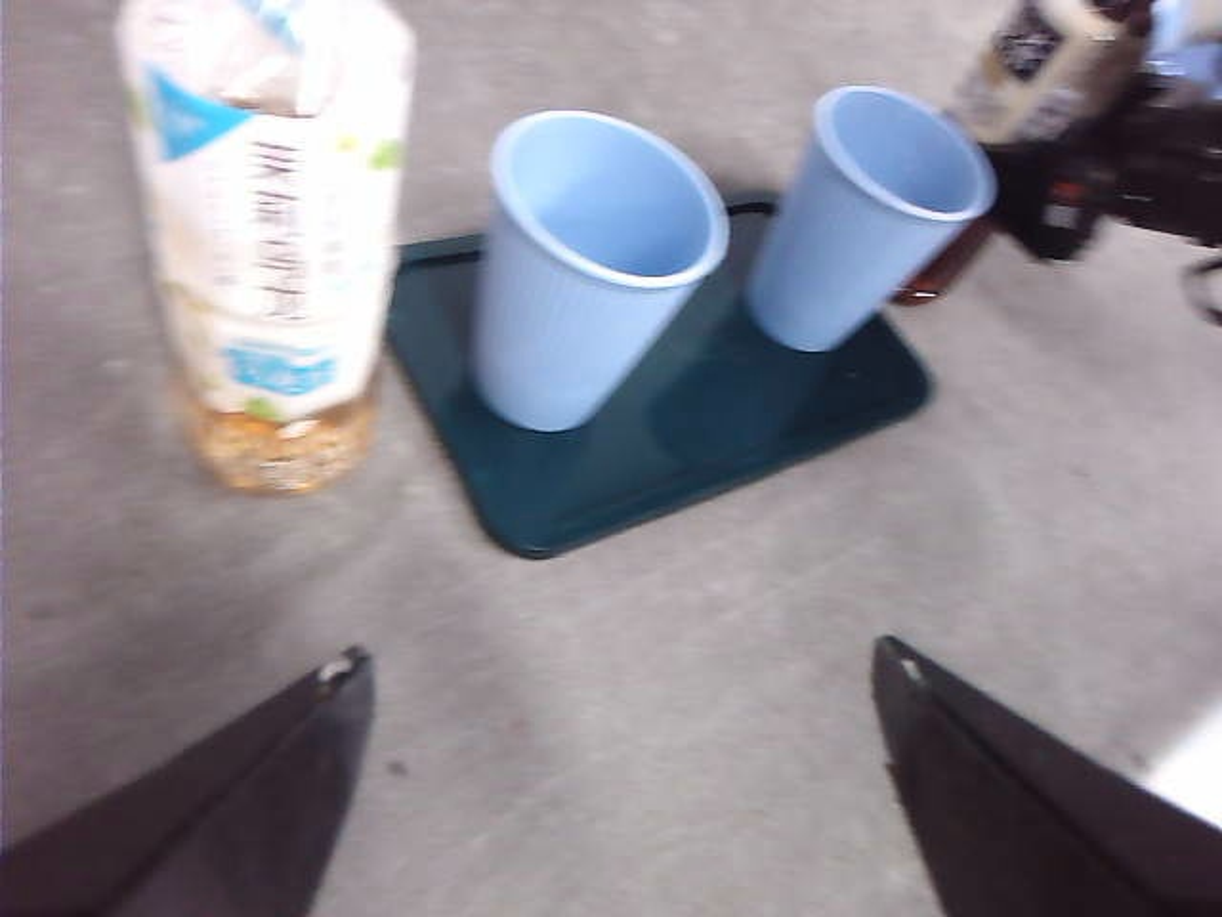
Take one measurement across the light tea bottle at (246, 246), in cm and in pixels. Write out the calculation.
Actual size ≈ 6.5 cm
Edges: (149, 246), (396, 246)
Size in pixels = 396 - 149 = 247 px
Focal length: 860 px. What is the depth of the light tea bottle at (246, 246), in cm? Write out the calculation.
Depth = focal length × actual size / size in pixels = 860 × 6.5 / 247 = 22.6 cm
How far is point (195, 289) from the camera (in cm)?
23.5
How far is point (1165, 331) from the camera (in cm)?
57.8
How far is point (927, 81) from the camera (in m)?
0.653
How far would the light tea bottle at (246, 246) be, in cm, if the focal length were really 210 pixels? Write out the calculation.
Depth = focal length × actual size / size in pixels = 210 × 6.5 / 247 = 5.5 cm
